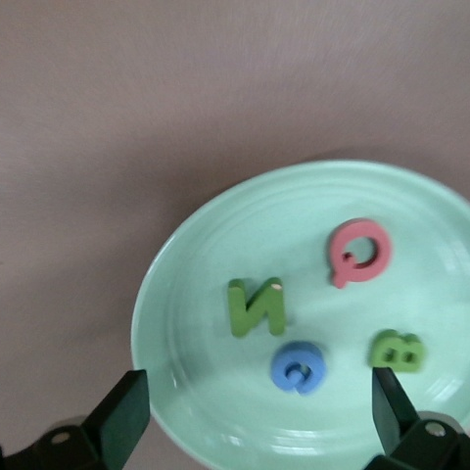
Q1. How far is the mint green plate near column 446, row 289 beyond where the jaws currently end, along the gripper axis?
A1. 46 mm

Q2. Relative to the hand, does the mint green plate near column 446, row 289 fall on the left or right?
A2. right

